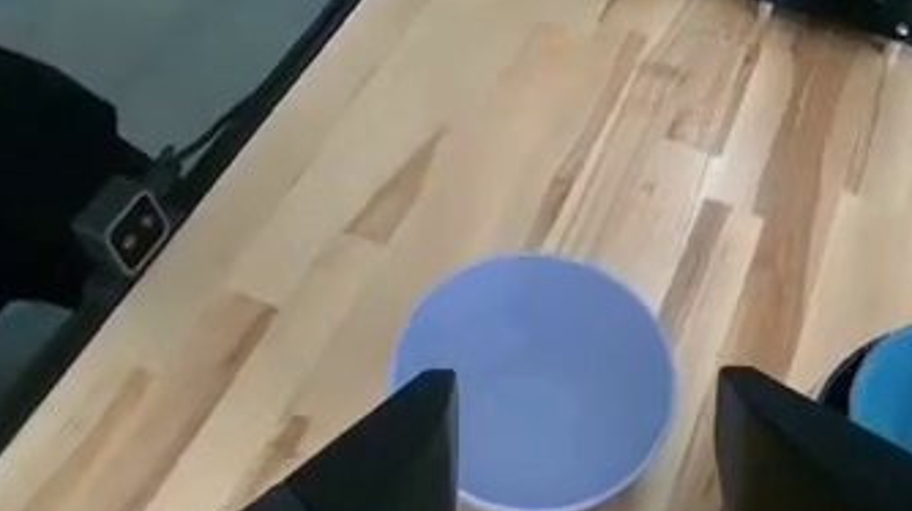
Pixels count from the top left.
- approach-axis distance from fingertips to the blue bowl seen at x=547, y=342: 361 millimetres
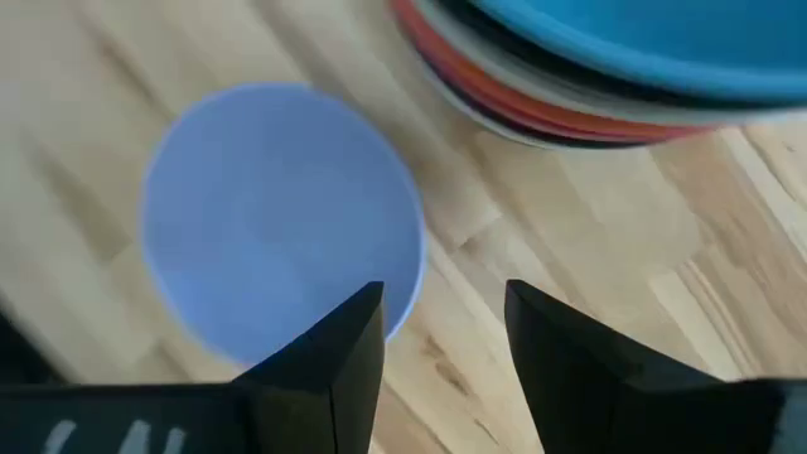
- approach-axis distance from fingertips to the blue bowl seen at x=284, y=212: 127 millimetres
